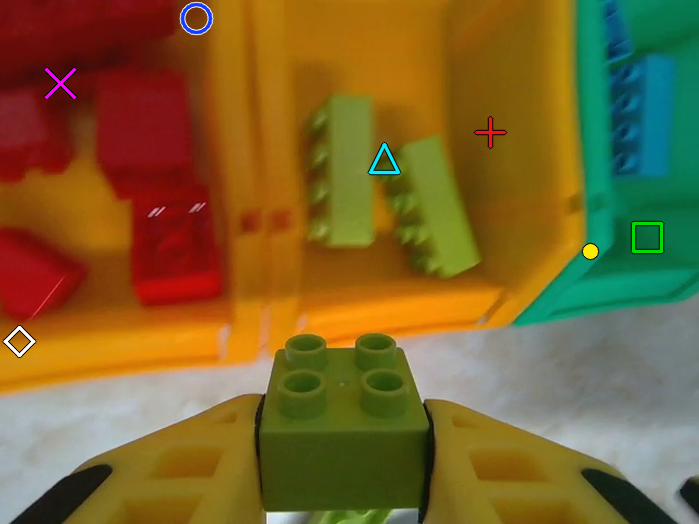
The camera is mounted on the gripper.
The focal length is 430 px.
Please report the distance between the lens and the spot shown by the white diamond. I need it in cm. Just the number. 15
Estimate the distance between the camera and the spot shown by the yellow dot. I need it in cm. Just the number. 17
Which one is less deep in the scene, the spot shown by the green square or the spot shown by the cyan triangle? spot shown by the cyan triangle
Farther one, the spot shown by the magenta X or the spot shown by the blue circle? spot shown by the blue circle
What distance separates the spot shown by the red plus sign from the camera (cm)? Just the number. 20
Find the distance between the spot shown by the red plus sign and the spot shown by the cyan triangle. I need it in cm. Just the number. 5
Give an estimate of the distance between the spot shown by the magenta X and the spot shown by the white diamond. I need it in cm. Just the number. 10
